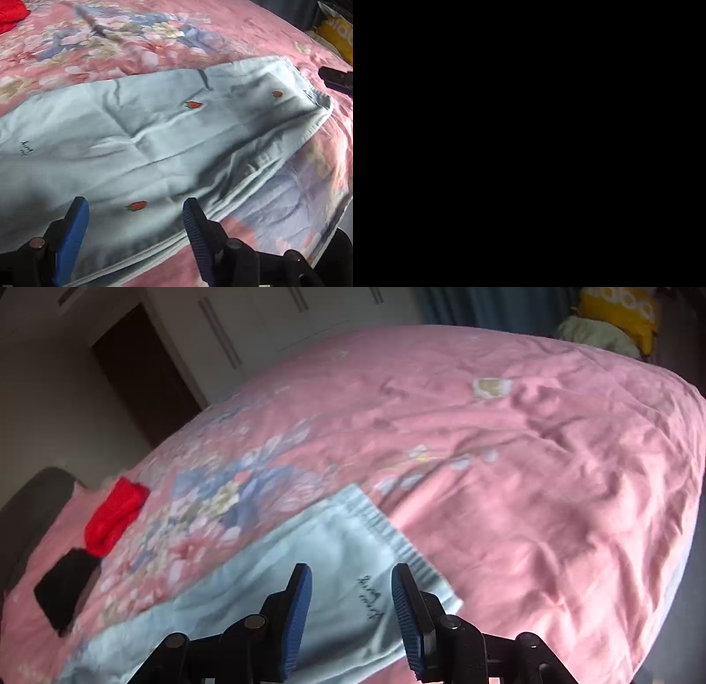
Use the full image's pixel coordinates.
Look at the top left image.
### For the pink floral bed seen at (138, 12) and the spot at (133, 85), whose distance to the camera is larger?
the pink floral bed seen at (138, 12)

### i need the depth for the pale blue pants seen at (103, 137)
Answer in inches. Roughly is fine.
8 inches

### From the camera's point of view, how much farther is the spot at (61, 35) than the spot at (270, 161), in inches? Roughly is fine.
6 inches

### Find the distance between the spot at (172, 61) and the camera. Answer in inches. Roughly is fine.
13 inches

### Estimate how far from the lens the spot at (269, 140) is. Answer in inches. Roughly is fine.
9 inches

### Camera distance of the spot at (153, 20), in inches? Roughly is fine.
17 inches

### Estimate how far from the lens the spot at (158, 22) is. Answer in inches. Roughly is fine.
17 inches

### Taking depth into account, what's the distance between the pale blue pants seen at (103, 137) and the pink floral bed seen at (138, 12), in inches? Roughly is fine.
16 inches

